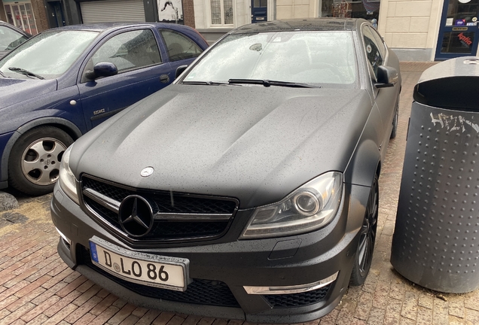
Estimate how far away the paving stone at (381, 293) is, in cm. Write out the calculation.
Endpoints: (384, 281), (379, 308)
True span ≈ 17.1 cm
Span in pixels = √((384 - 379)² + (308 - 281)²) = 27 px
Focal length ≈ 370 px
Distance = focal length · true span / span in pixels = 370 · 17.1 / 27 = 234.3 cm
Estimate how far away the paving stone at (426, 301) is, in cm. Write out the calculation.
Endpoints: (425, 294), (425, 307)
True span ≈ 8.2 cm
Span in pixels = 307 - 294 = 13 px
Distance = focal length · true span / span in pixels = 370 · 8.2 / 13 = 233.4 cm
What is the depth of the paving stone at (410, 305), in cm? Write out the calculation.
Endpoints: (412, 292), (407, 318)
True span ≈ 16.1 cm
Span in pixels = √((412 - 407)² + (318 - 292)²) = 26 px
Distance = focal length · true span / span in pixels = 370 · 16.1 / 26 = 229.1 cm
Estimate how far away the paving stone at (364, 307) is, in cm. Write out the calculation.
Endpoints: (368, 292), (359, 319)
True span ≈ 17.1 cm
Span in pixels = √((368 - 359)² + (319 - 292)²) = 28 px
Distance = focal length · true span / span in pixels = 370 · 17.1 / 28 = 226.0 cm
